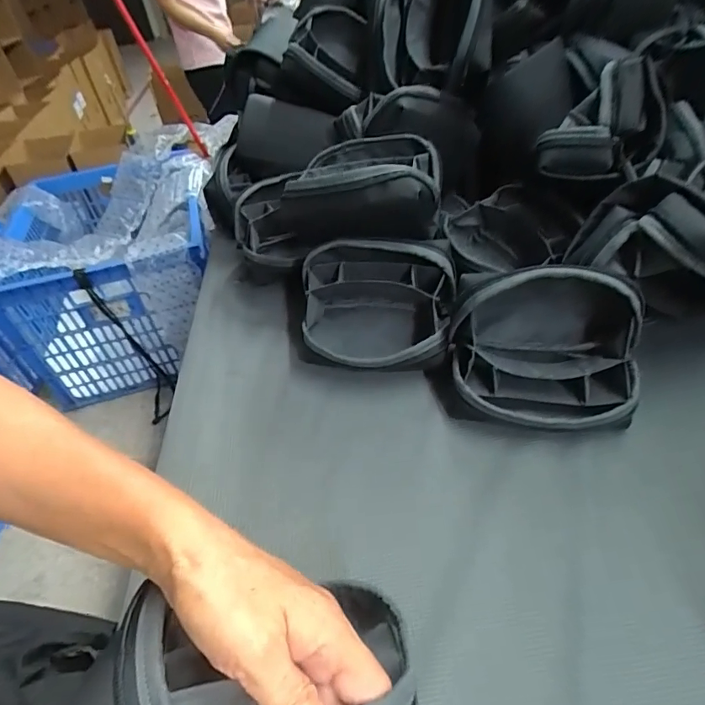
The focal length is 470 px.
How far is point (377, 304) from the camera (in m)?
0.46
